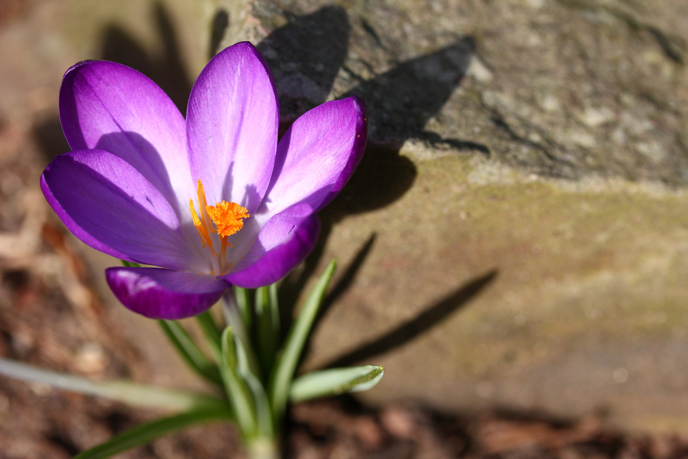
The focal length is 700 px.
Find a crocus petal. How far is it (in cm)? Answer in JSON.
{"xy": [233, 126], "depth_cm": 13.4}
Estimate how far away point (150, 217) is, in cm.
13.0
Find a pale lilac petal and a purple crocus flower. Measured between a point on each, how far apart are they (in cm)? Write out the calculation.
Pale lilac petal: pixel (303, 175), depth: about 13.0 cm
Purple crocus flower: pixel (195, 179), depth: about 13.5 cm
Gap across the image: about 2.1 cm
Depth gap = 13.5 - 13.0 = 0.5 cm
Total distance = sqrt(gap across the image^2 + depth gap^2) = sqrt(2.1^2 + 0.5^2) = 2.2 cm
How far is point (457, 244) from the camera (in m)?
0.170
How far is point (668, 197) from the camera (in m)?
0.159
